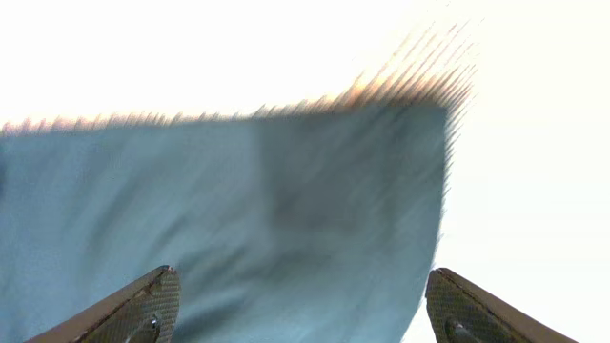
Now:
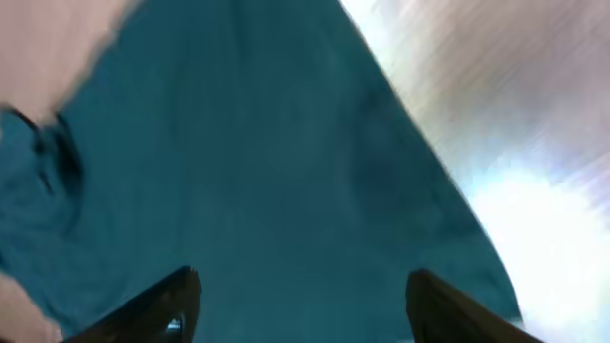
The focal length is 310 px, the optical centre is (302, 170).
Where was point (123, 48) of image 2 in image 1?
out of view
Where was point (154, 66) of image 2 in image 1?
out of view
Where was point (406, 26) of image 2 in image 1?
out of view
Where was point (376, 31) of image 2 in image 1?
out of view
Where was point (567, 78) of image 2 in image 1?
out of view
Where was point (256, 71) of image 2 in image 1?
out of view
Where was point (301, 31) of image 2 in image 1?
out of view
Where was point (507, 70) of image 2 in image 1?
out of view
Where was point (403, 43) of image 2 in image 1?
out of view
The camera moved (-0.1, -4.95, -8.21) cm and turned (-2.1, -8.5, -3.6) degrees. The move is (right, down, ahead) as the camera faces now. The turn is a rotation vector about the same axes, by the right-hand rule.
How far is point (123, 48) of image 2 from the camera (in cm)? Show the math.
Same point in image 1: out of view, so can't triangulate
Depth by eye ≈ 26.1 cm
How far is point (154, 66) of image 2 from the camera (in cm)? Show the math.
Same point in image 1: out of view, so can't triangulate
Depth by eye ≈ 26.0 cm
